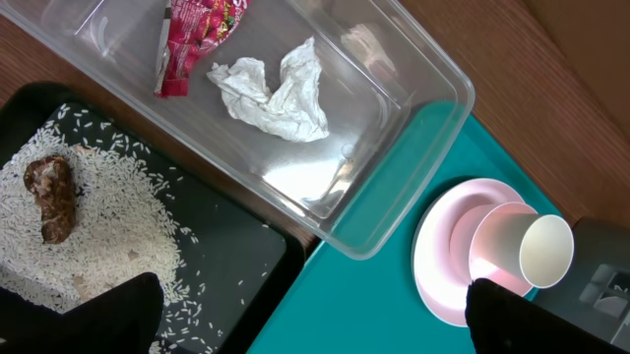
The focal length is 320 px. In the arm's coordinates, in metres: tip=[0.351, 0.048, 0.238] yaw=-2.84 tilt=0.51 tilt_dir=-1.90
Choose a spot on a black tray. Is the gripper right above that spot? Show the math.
Black tray: at (241, 251)
Where the gripper would land: (241, 198)
Offset right in the picture ≈ 0.000 m
Offset up in the picture ≈ -0.054 m
Picture right, in the arm's axes = (cos(yaw), sin(yaw)) = (cos(-2.84), sin(-2.84)) = (-0.955, -0.297)
Picture up, in the arm's axes = (-sin(yaw), cos(yaw)) = (0.297, -0.955)
Move = offset right · picture right + offset up · picture up = 0.000 · (-0.955, -0.297) + (-0.054) · (0.297, -0.955) = (-0.016, 0.052) m
New position = tip + move = (0.351, 0.048) + (-0.016, 0.052) = (0.335, 0.100) m
Length of the move = √((-0.016)² + 0.052²) = 0.054 m
Lined up (within 0.02 m)? 0.054 ≥ 0.02, so no
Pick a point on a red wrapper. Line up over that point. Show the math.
Red wrapper: at (202, 21)
Where the gripper would land: (241, 198)
Offset right in the picture ≈ -0.036 m
Offset up in the picture ≈ 0.160 m
Picture right, in the arm's axes = (cos(yaw), sin(yaw)) = (cos(-2.84), sin(-2.84)) = (-0.955, -0.297)
Picture up, in the arm's axes = (-sin(yaw), cos(yaw)) = (0.297, -0.955)
Move = offset right · picture right + offset up · picture up = -0.036 · (-0.955, -0.297) + 0.160 · (0.297, -0.955) = (0.082, -0.142) m
New position = tip + move = (0.351, 0.048) + (0.082, -0.142) = (0.433, -0.094) m
Length of the move = √(0.082² + (-0.142)²) = 0.164 m
Already lined up (within 0.02 m)? 0.164 ≥ 0.02, so no
